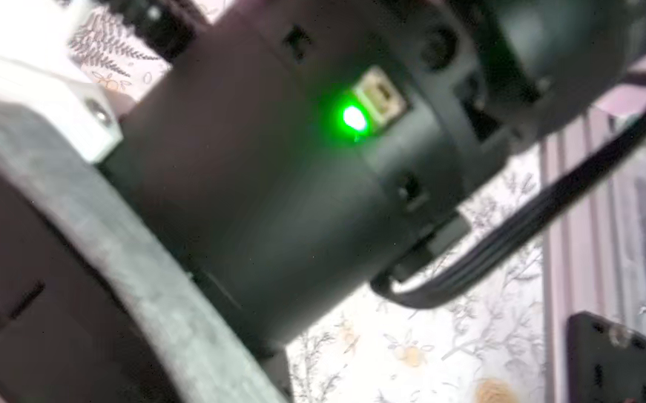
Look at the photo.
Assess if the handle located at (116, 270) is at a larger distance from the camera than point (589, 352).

No

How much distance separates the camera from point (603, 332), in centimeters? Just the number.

42.3

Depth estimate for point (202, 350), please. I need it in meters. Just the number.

0.068

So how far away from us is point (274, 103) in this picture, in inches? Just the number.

3.5

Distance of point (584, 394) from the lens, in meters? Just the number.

0.389

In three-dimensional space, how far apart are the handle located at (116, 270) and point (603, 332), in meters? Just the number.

0.429

